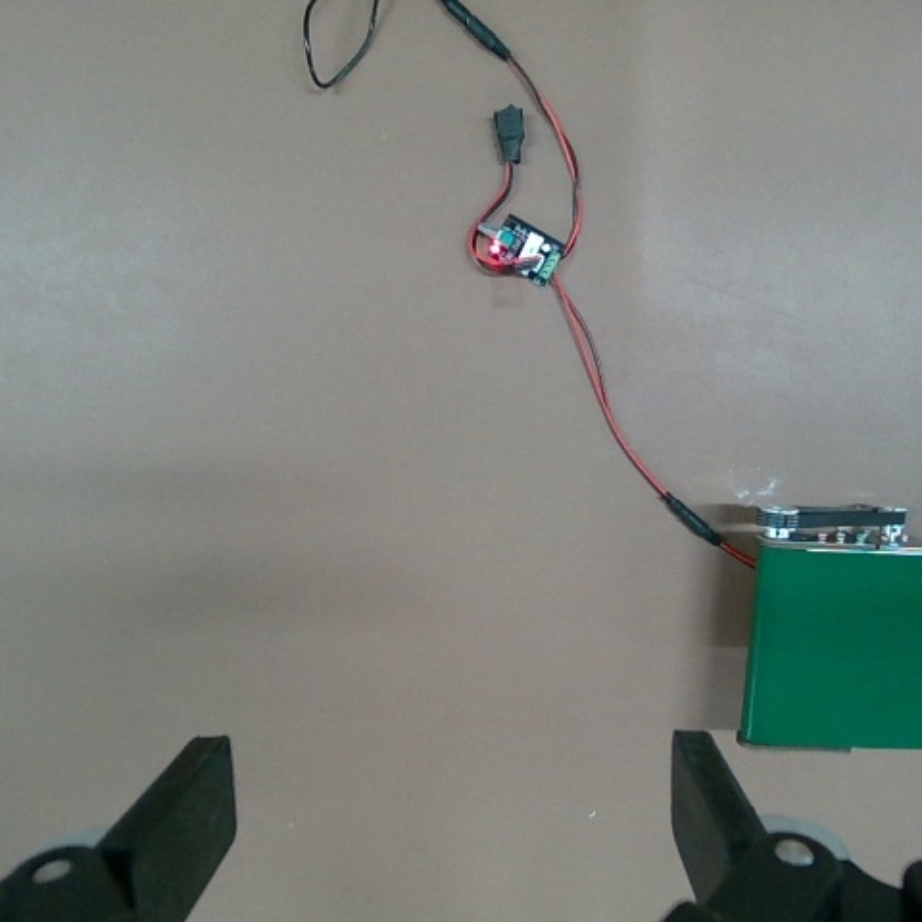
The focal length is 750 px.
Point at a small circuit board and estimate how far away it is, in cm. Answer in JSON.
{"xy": [517, 244], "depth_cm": 54.7}
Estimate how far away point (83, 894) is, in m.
0.098
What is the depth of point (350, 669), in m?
0.599
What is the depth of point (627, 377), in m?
0.574
